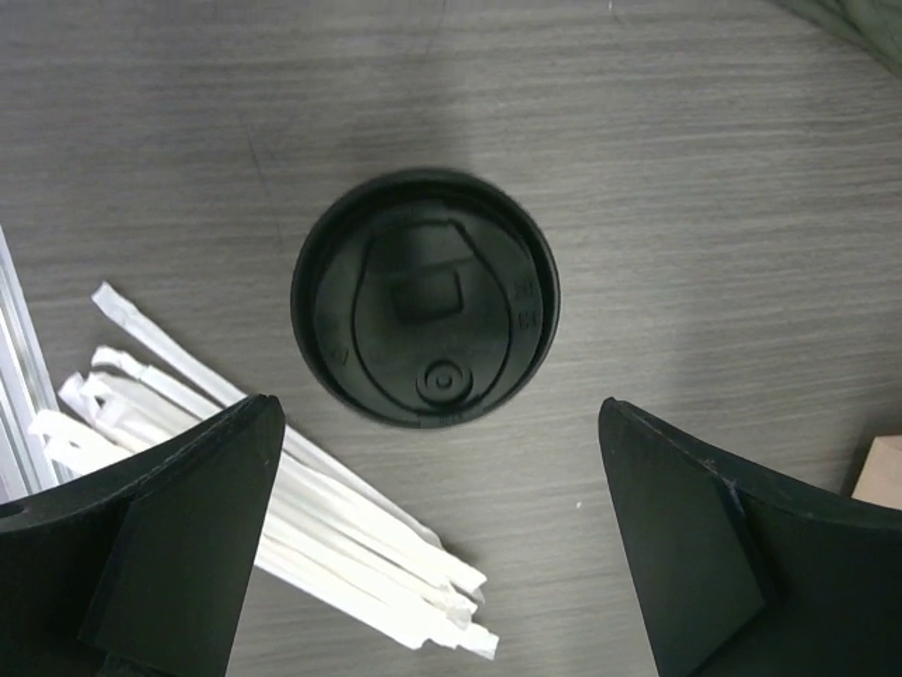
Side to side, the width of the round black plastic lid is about 3.3 inches.
